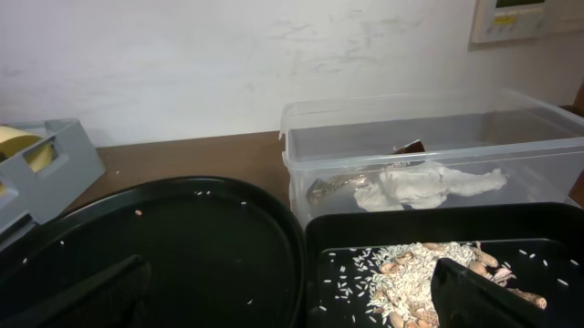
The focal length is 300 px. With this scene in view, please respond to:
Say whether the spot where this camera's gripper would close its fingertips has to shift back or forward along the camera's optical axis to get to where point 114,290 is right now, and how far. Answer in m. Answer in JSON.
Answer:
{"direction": "back", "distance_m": 0.018}

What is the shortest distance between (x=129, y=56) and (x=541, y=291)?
67.9 centimetres

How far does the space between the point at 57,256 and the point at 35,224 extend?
89mm

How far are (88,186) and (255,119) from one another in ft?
1.06

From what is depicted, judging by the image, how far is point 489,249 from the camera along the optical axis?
11.78 inches

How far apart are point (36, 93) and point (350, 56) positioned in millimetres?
629

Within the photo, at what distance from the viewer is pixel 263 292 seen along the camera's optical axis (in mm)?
280

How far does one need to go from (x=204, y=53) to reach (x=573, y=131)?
0.55 meters

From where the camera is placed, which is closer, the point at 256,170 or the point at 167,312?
the point at 167,312

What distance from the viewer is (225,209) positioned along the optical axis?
0.40 metres

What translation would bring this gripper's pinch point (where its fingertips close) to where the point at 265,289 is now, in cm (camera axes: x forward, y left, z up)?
(18.9, 2.2, -8.6)

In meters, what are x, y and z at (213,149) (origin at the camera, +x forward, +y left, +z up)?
(0.578, 0.147, 0.026)

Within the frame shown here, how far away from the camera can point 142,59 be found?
55.9 cm

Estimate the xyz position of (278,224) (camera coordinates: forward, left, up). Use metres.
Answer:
(0.358, 0.013, -0.074)

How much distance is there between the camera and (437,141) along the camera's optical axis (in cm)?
46.6

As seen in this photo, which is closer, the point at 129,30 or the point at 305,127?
the point at 305,127

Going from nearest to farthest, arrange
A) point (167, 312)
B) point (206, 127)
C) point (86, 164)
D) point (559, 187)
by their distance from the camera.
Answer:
point (167, 312) → point (559, 187) → point (86, 164) → point (206, 127)

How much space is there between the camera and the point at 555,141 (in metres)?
0.28

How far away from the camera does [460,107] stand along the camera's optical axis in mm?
441

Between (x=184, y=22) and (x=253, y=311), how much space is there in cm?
49.3

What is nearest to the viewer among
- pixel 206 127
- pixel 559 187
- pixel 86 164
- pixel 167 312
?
pixel 167 312

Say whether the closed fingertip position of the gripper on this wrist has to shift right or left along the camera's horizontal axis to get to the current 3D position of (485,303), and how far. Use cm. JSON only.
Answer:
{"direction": "right", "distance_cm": 4.7}

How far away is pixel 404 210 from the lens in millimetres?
302

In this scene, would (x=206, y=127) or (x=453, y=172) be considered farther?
(x=206, y=127)

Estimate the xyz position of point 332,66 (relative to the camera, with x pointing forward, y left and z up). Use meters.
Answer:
(0.569, -0.083, 0.185)

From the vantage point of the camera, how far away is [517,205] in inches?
11.60

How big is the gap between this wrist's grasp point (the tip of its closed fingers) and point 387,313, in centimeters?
20.0
